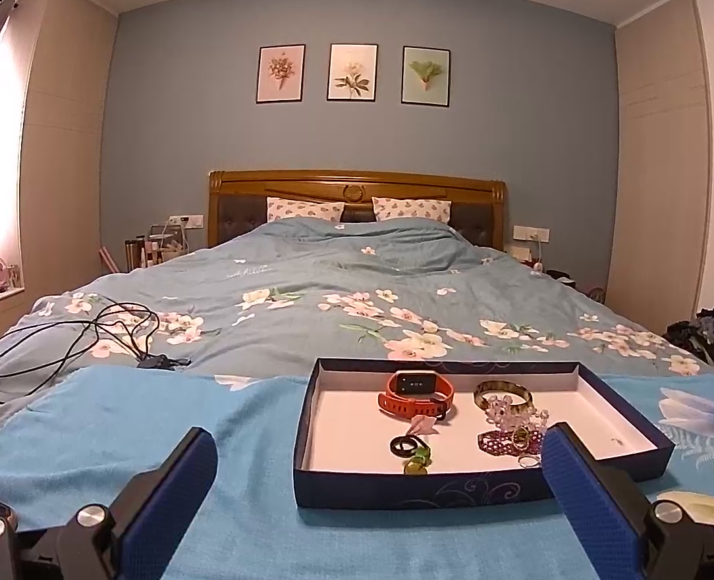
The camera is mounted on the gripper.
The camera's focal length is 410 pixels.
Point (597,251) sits 94.7 inches from the camera.
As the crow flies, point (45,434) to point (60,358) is 17.9 inches.
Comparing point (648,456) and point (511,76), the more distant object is point (511,76).
